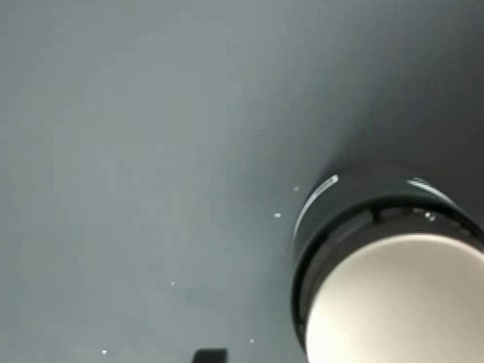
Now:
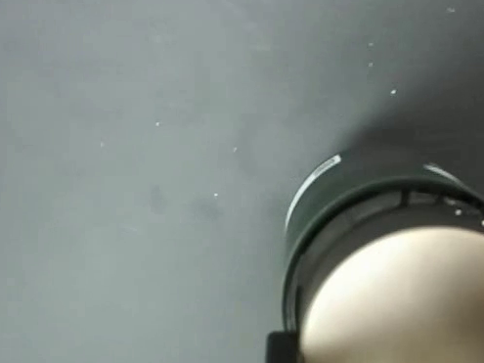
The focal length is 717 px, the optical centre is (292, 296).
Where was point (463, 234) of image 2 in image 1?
moved
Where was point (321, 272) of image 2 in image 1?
moved
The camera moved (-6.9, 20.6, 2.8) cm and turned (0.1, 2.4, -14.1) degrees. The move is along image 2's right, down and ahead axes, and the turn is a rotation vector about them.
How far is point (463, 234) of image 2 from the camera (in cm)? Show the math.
In image 1: it moved, so can't triangulate
Depth ≈ 14.4 cm
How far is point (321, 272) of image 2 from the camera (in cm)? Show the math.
In image 1: it moved, so can't triangulate
Depth ≈ 15.5 cm
